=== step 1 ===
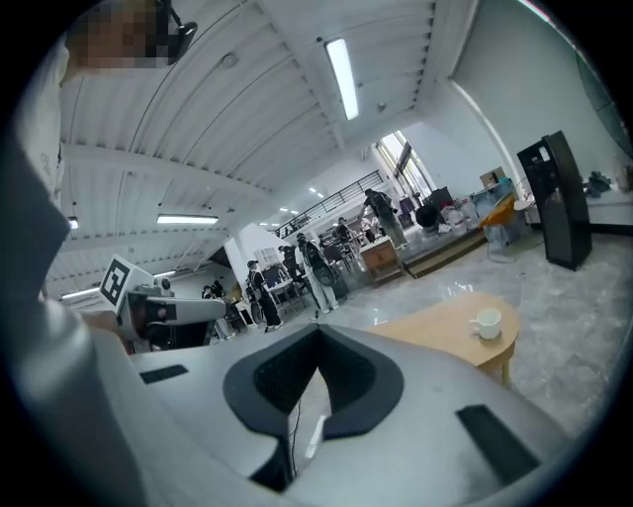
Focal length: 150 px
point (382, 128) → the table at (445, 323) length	3.5 m.
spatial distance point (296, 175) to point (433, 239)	3.3 m.
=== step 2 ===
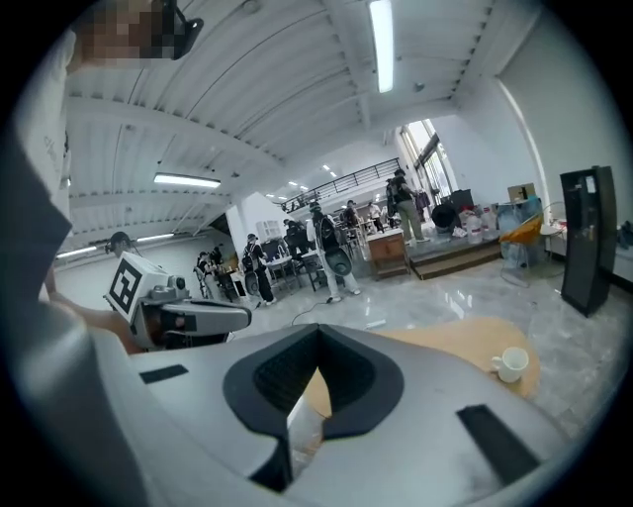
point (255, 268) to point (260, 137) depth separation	0.7 m.
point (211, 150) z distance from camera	1.8 m.
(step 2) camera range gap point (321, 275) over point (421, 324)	2.1 m.
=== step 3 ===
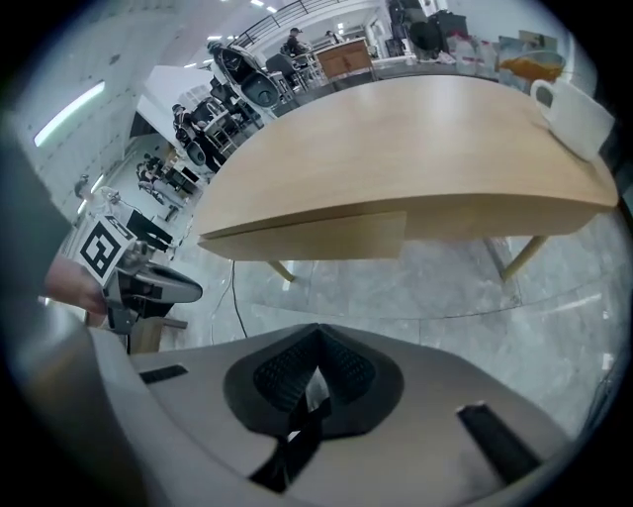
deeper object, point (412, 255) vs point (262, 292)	Point (262, 292).
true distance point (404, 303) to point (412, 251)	0.2 m.
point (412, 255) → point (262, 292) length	0.7 m.
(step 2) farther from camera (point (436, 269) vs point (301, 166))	Point (301, 166).
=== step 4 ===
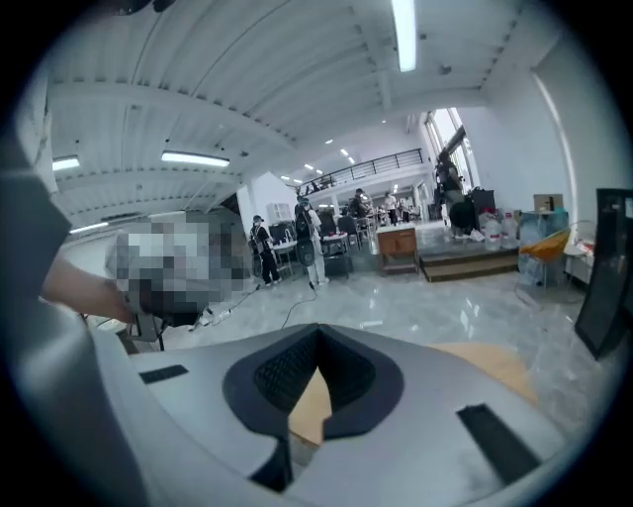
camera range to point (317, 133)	2.5 m.
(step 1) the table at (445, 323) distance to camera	0.6 m.
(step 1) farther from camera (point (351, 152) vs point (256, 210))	Point (256, 210).
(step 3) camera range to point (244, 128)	2.3 m.
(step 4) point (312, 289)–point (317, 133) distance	3.0 m.
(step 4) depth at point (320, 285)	2.7 m.
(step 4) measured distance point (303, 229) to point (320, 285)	1.1 m.
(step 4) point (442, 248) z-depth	2.2 m.
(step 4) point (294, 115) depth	1.9 m.
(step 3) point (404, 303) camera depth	0.4 m.
